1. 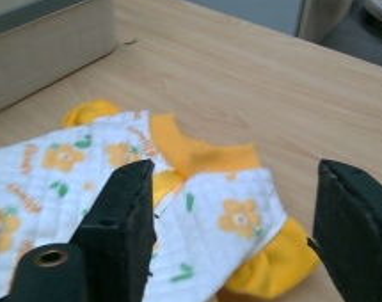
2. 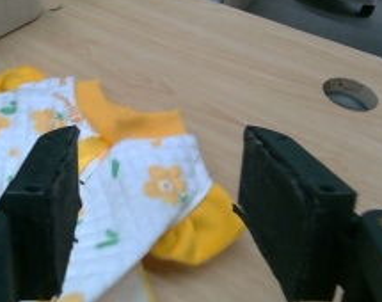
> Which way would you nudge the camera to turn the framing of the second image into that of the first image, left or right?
left
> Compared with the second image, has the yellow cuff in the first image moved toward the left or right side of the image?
right
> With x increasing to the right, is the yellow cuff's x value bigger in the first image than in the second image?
yes
